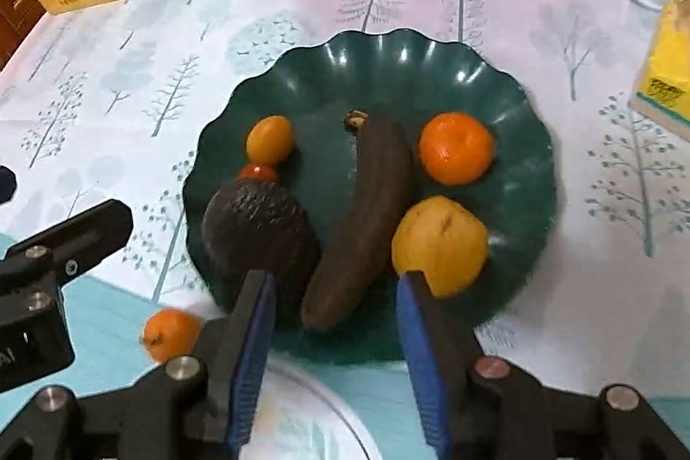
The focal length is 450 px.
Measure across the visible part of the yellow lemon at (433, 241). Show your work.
Actual size ≈ 4.9 cm
Edge pixels: (400, 221), (481, 270)
Apparent size = √((481 − 400)² + (270 − 221)²) = 95 px
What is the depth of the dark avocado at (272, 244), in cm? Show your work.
Actual size ≈ 7.1 cm
Edge pixels: (209, 202), (313, 272)
Apparent size = √((313 − 209)² + (272 − 202)²) = 125 px
Distance from the camera = focal length × actual size / apparent size = 450 × 7.1 / 125 = 25.6 cm
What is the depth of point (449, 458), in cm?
6.5
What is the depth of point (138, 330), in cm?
27.6
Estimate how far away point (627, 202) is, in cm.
24.7
